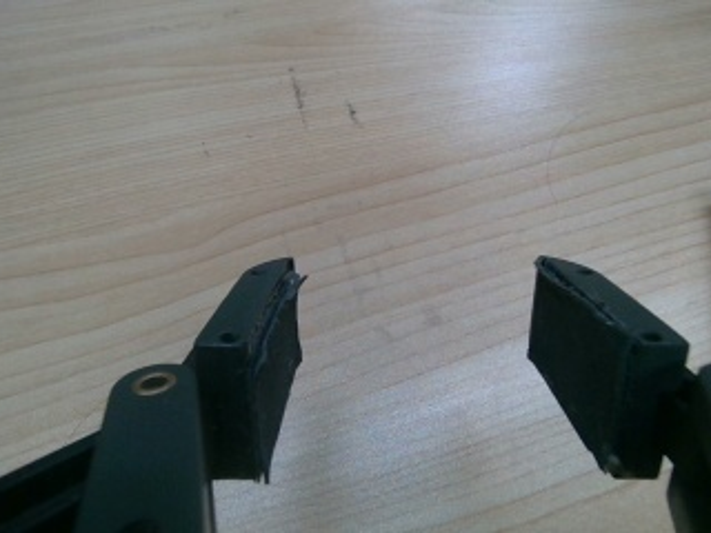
Operator: Checking: how far is the point at <583, 74> from the point at <389, 109>?
A) 6.7 inches B) 3.6 inches C) 12.4 inches
Robot: B) 3.6 inches
Operator: Depth to the point at <583, 143>, please.
A) 7.7 inches B) 4.8 inches
Robot: A) 7.7 inches
Operator: Distance between the point at <583, 143> and the point at <656, 56> please
A) 1.6 inches B) 3.0 inches
Robot: B) 3.0 inches
Operator: Depth estimate for the point at <656, 56>, please.
A) 13.1 inches B) 8.8 inches
Robot: B) 8.8 inches
